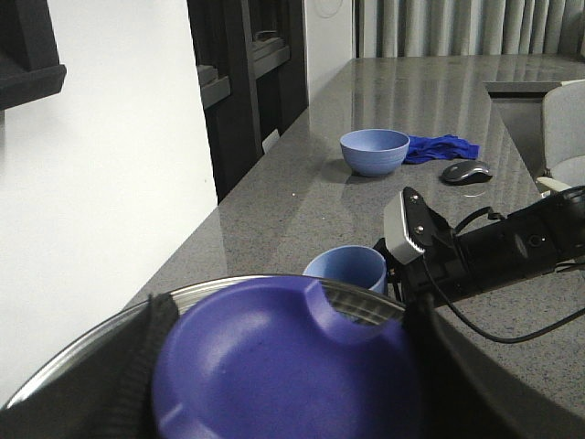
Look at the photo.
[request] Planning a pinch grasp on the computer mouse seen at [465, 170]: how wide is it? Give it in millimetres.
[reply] 48 mm or so.
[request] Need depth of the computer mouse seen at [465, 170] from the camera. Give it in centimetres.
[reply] The camera is 87.6 cm from the computer mouse seen at [465, 170].
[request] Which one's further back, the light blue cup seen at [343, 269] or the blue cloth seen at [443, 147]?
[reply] The blue cloth is further.
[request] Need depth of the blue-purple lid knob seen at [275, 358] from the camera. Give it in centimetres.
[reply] Roughly 9.2 cm from the viewpoint.
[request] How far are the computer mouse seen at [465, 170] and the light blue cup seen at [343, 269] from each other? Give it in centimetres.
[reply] ~50.0 cm
